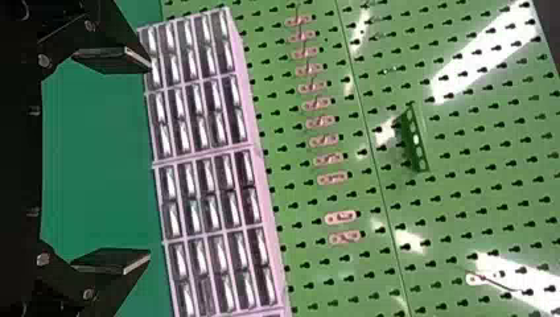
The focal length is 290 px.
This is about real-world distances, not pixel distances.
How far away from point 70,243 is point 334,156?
56.0 centimetres

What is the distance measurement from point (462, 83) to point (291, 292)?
0.684m

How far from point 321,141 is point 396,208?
9.90 inches

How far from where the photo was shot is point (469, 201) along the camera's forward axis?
68.5cm

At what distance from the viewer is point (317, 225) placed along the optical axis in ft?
2.326

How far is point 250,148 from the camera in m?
0.592

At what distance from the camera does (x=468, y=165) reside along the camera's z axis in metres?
0.696

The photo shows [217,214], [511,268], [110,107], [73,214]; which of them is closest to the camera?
[73,214]

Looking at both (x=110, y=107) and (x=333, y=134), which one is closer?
(x=110, y=107)

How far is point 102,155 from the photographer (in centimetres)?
46.0

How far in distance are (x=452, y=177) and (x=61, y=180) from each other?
2.572ft

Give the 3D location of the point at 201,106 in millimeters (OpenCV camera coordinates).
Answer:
(-173, -119, 616)

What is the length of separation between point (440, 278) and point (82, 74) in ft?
2.749

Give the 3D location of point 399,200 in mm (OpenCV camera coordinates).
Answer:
(291, 96, 702)

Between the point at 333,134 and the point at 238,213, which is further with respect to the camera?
the point at 333,134

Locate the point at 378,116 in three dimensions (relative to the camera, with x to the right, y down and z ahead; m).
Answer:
(0.250, -0.114, 0.733)

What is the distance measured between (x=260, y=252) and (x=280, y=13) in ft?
2.095

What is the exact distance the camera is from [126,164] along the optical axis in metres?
0.520

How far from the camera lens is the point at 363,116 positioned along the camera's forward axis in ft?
2.416

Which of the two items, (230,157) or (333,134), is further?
(333,134)

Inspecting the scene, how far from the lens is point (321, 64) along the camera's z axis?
765 millimetres

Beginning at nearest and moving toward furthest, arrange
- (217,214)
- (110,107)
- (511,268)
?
1. (110,107)
2. (217,214)
3. (511,268)

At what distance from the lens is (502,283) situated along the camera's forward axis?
657mm
